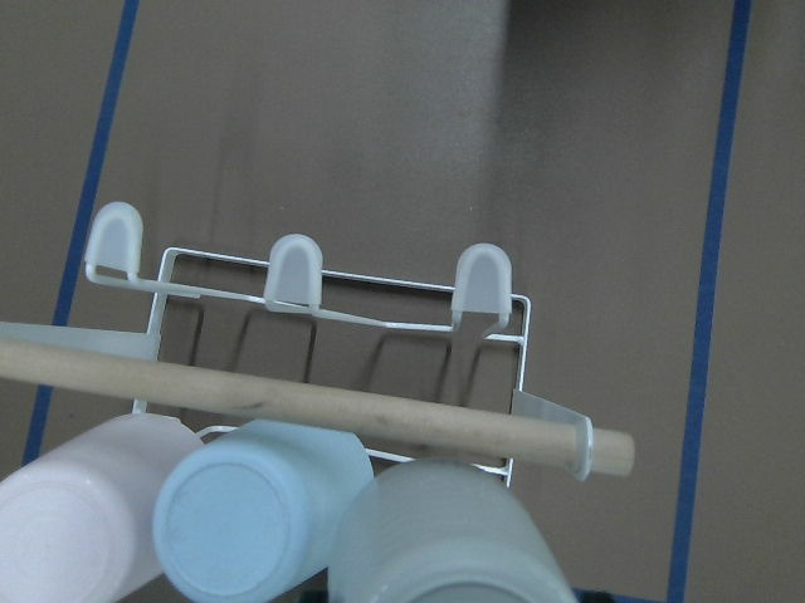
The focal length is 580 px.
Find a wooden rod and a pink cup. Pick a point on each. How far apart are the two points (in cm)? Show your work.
Wooden rod: at (316, 405), depth: about 18.5 cm
Pink cup: at (88, 504), depth: about 19.9 cm
Gap in the image plane: about 8.9 cm
Depth gap = 19.9 - 18.5 = 1.4 cm
Distance = sqrt(gap in the image plane^2 + depth gap^2) = sqrt(8.9^2 + 1.4^2) = 9.0 cm
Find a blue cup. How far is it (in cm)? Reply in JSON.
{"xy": [253, 520], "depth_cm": 19.5}
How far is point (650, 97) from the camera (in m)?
0.37
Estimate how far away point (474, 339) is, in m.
0.36
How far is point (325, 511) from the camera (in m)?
0.21
